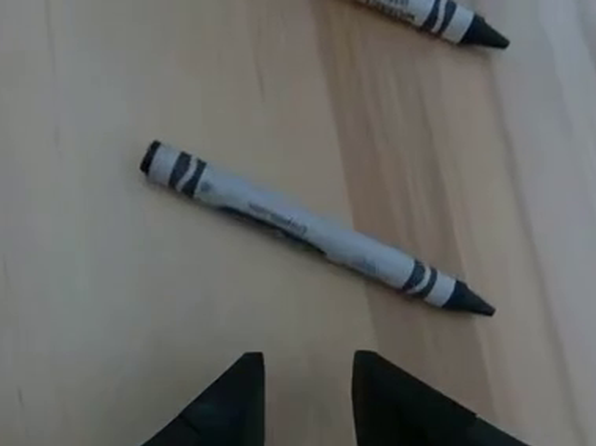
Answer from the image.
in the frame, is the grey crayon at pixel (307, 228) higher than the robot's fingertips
Yes.
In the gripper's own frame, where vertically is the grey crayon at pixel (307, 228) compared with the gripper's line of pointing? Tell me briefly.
I'd say 0.026m up.
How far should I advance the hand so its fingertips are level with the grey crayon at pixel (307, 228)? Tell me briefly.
0.021m more.
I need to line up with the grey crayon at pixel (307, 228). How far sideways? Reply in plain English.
0.001m to the right to line up with the grey crayon at pixel (307, 228).
